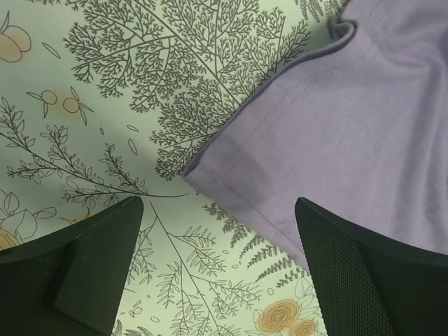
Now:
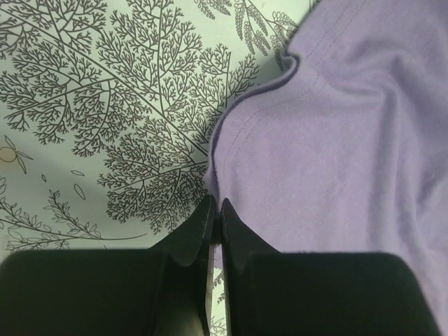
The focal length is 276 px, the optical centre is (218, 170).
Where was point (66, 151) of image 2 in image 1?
[124, 106]
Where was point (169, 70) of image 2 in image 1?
[225, 31]
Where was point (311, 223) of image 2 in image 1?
[342, 196]
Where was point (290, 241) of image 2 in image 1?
hidden
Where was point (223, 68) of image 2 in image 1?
[276, 33]
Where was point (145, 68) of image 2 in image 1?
[204, 28]
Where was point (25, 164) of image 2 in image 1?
[86, 116]
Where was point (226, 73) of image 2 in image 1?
[279, 37]
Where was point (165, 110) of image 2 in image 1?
[218, 72]
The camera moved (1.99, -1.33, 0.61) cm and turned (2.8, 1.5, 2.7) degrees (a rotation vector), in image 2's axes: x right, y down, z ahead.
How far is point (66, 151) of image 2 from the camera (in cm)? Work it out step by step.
In image 1: (124, 106)
Lens distortion: small
Corrected for the turn = (124, 106) rotated by (-2.8, -1.5, -2.7) degrees = (114, 124)
Parallax in x = 114 − 66 = 48 px
Pixels from centre = 114 − 218 = -104 px
Depth = (focal length × move right − pixels from centre × move ahead) / parallax = (276 × 1.99 − (-104) × 0.61) / 48 = (549.24 − (-63.44)) / 48 = 612.68 / 48 = 12.8 cm
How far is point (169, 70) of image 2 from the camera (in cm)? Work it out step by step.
In image 1: (225, 31)
Lens distortion: small
Corrected for the turn = (225, 31) rotated by (-2.8, -1.5, -2.7) degrees = (212, 48)
Parallax in x = 212 − 169 = 43 px
Pixels from centre = 212 − 218 = -6 px
Depth = (focal length × move right − pixels from centre × move ahead) / parallax = (276 × 1.99 − (-6) × 0.61) / 43 = (549.24 − (-3.66)) / 43 = 552.9 / 43 = 12.9 cm
